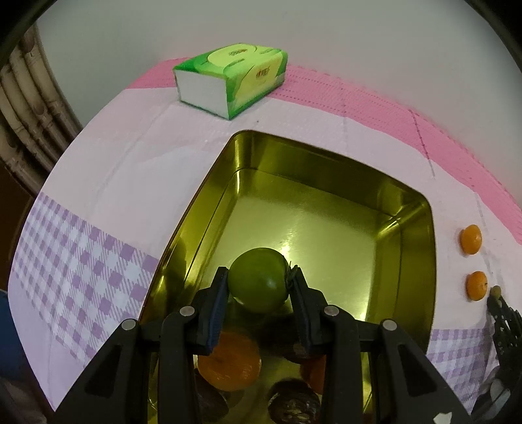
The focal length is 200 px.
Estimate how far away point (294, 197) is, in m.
0.17
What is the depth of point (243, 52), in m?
0.19
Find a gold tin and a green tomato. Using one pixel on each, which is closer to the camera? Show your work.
Gold tin: pixel (326, 162), depth ≈ 14.5 cm
Green tomato: pixel (258, 279), depth ≈ 10.4 cm
Comparison: 10.4 < 14.5
Answer: green tomato
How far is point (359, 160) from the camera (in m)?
0.20
